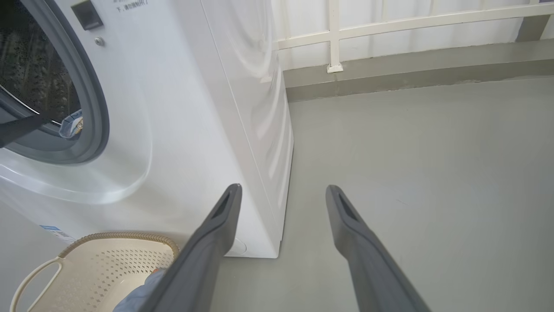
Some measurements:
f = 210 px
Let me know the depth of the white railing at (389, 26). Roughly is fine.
Somewhere near 83 centimetres.

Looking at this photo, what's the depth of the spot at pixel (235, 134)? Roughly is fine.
Roughly 25 centimetres.

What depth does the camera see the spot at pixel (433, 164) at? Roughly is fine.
It's about 54 centimetres away.

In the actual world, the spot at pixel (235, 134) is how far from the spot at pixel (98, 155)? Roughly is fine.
Close to 22 centimetres.

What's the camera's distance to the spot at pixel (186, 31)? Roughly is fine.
I'd say 17 centimetres.

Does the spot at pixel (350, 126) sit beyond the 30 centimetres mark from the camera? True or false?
true

